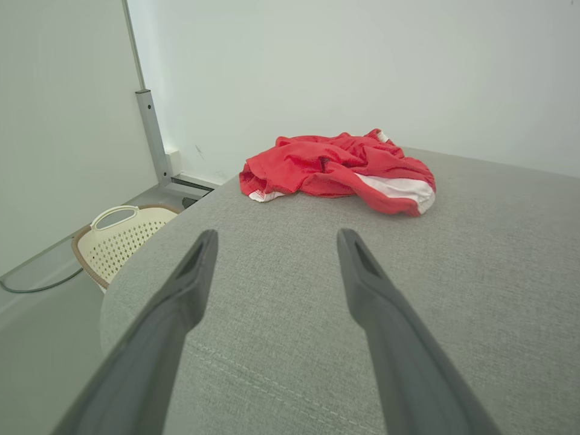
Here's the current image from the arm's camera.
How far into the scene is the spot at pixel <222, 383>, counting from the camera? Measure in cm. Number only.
21.2
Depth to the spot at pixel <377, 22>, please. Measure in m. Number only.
0.613
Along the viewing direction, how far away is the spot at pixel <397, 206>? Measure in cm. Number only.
30.6
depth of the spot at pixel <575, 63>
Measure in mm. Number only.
518
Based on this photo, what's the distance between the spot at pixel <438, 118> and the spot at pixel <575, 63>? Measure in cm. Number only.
22.7
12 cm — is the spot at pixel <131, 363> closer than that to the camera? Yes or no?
yes
